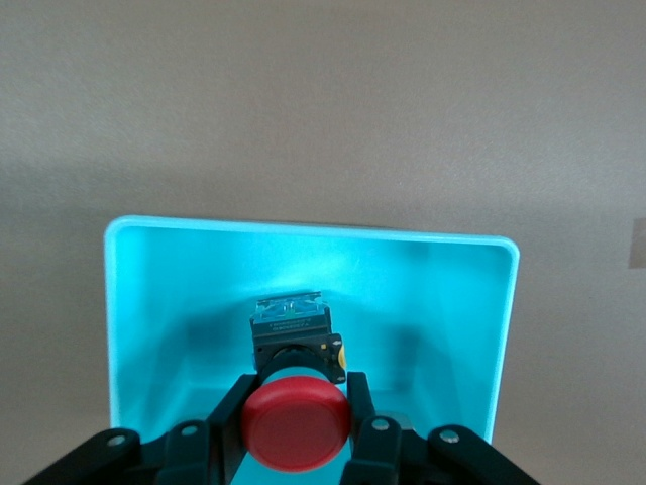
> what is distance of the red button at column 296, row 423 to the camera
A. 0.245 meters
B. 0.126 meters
B
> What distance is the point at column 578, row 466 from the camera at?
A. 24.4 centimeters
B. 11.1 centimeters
A
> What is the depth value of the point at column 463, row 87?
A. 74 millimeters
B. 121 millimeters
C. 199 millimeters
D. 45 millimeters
C
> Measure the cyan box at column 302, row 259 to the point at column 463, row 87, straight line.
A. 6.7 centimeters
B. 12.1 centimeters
B
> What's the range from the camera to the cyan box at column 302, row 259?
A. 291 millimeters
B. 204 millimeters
B
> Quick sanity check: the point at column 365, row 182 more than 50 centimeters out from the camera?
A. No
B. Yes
A
